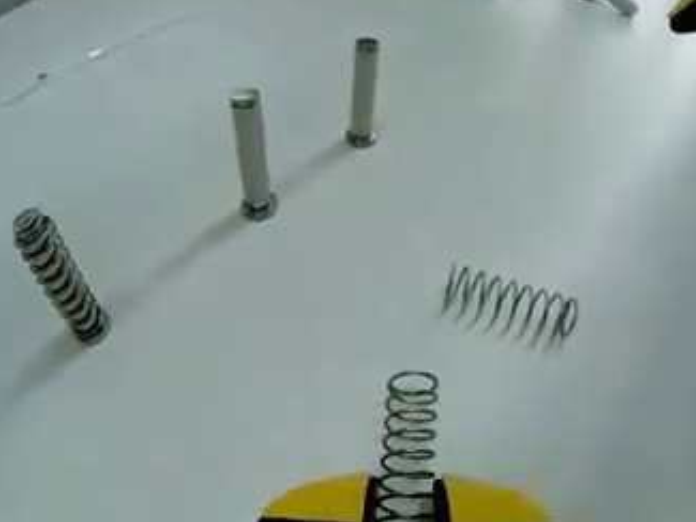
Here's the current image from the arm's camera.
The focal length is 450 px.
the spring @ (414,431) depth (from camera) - 14 centimetres
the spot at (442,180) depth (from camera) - 22 centimetres
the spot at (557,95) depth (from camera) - 30 centimetres
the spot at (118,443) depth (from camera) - 13 centimetres
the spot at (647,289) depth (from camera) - 17 centimetres
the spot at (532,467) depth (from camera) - 13 centimetres
